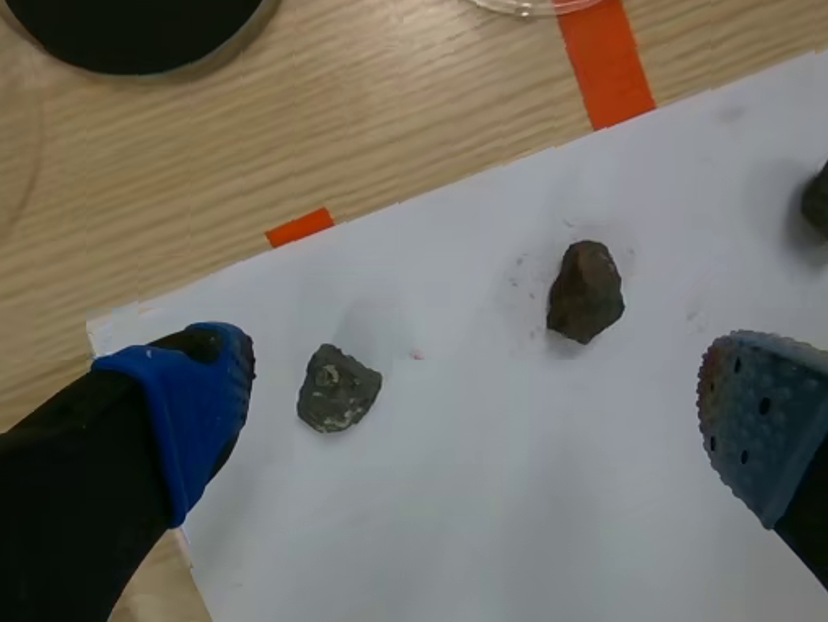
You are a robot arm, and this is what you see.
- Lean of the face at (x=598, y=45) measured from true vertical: 90°
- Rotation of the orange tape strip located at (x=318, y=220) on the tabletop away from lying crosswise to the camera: 24°
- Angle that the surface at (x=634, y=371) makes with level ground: 0°
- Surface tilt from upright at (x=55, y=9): 87°
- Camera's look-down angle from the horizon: 85°
